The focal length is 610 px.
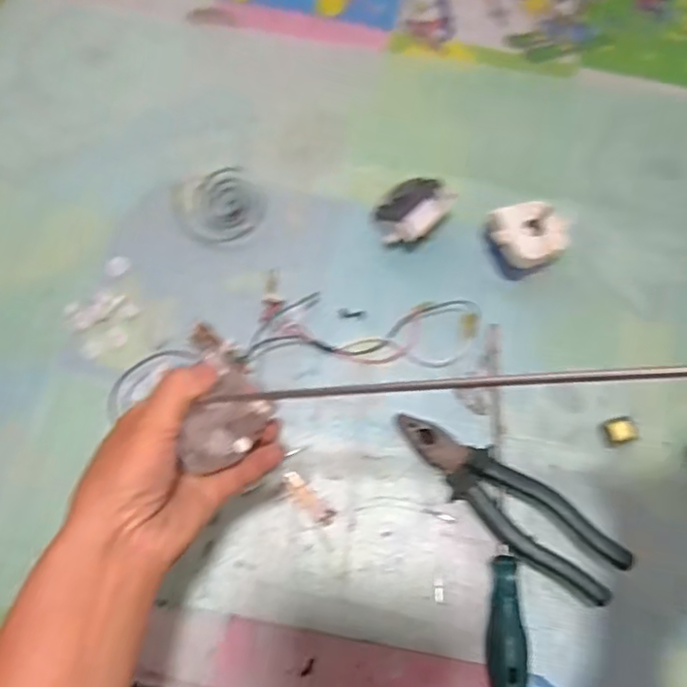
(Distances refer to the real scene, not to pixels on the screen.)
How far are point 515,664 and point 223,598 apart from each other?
21.6 centimetres

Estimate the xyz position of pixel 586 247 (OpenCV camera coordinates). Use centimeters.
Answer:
(23.0, -9.0, 57.7)

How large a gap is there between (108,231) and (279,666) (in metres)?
0.401

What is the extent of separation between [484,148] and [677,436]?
320 millimetres

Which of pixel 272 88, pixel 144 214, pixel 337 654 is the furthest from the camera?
pixel 272 88

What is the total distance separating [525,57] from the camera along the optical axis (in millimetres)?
649

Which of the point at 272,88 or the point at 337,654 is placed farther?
the point at 272,88

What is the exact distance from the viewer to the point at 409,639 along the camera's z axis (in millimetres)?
461

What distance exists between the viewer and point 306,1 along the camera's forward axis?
0.690 meters

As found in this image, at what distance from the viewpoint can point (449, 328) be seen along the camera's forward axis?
53.8 centimetres

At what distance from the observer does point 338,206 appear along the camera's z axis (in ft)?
1.926

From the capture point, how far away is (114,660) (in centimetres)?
29.5

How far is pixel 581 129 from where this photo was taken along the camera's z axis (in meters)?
0.614

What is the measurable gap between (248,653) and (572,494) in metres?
0.278

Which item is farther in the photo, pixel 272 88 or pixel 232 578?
pixel 272 88

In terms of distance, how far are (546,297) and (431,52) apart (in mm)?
305

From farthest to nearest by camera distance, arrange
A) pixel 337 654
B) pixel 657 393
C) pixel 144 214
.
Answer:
pixel 144 214 → pixel 657 393 → pixel 337 654

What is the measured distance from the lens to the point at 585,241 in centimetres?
58.0

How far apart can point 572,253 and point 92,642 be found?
48.9cm

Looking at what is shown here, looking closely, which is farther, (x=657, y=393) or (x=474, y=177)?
(x=474, y=177)

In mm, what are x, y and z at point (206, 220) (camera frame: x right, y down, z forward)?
(-129, -115, 576)

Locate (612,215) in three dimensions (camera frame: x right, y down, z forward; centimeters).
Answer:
(26.0, -12.4, 58.9)

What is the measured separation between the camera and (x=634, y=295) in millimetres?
553
